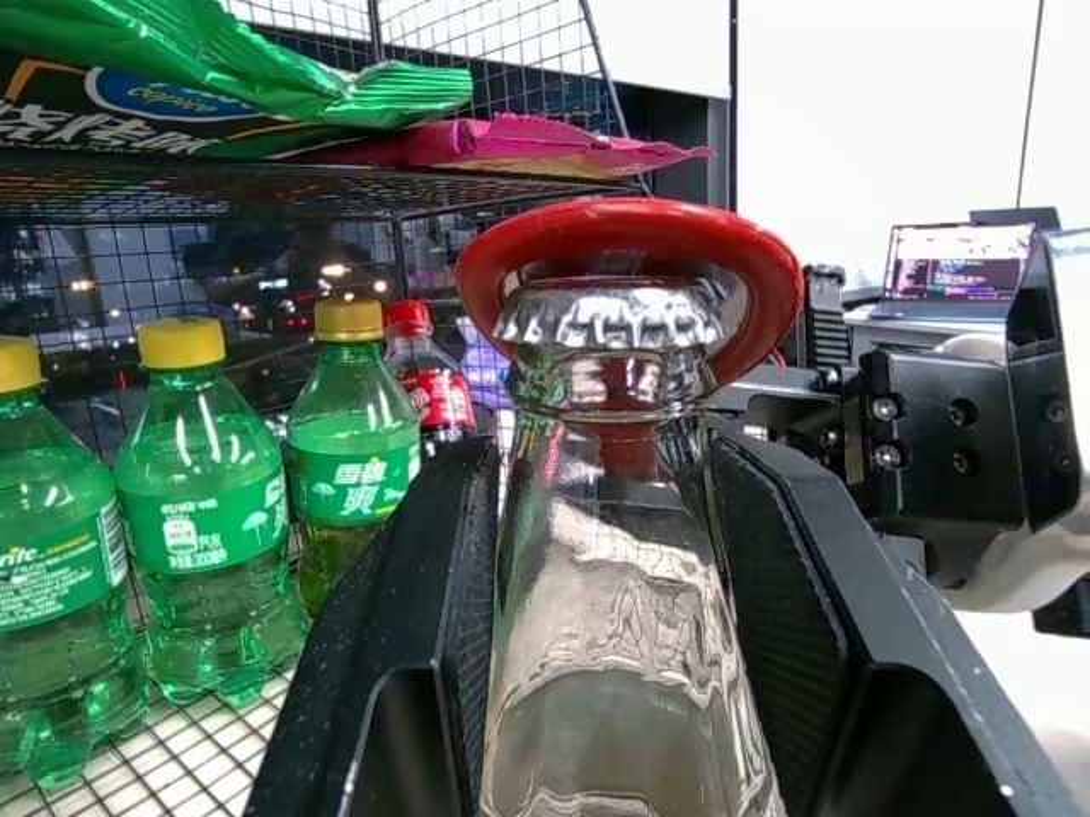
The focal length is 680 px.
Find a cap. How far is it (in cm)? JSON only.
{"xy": [172, 341], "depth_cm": 25.3}
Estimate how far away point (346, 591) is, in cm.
6.9
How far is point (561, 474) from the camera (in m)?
0.090
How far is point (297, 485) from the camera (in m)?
0.309
